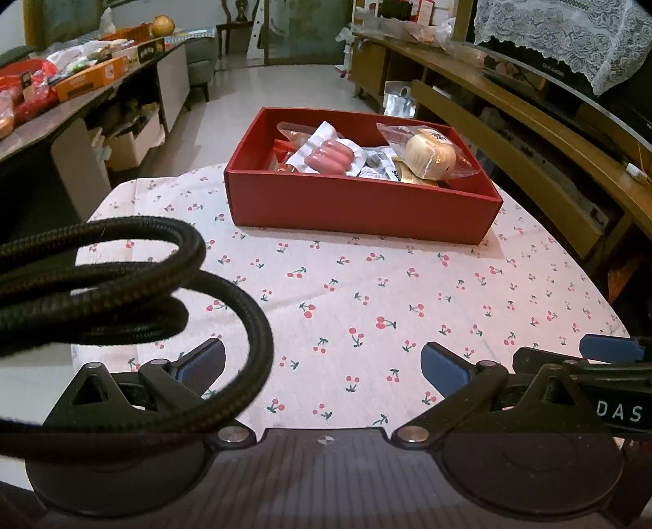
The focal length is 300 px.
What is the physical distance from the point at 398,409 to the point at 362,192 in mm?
194

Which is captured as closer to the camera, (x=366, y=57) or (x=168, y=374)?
(x=168, y=374)

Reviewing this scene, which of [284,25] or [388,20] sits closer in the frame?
[388,20]

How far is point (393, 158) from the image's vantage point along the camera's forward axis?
1.139 ft

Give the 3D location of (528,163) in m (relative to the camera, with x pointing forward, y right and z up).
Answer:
(0.443, 0.368, 0.204)

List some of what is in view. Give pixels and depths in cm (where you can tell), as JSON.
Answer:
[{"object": "black braided cable", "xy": [122, 285]}, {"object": "wrapped round bun", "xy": [430, 153], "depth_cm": 29.2}, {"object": "red cardboard box", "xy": [359, 204], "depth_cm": 29.3}]

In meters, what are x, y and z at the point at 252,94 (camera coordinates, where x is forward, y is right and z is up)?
(1.488, -0.430, 1.032)

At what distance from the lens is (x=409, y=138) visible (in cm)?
31.1

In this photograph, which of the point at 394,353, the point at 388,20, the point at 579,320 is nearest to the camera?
the point at 394,353

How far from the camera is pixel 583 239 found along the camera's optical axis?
0.352 meters

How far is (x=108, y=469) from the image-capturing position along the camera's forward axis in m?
0.039

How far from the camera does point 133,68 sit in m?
0.506

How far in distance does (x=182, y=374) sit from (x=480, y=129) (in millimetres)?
694

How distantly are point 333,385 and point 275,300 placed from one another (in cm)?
9.0

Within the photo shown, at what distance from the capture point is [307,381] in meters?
0.218

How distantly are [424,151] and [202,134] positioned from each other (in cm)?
111.5

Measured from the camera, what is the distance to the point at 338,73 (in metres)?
1.937

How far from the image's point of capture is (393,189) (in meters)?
0.276
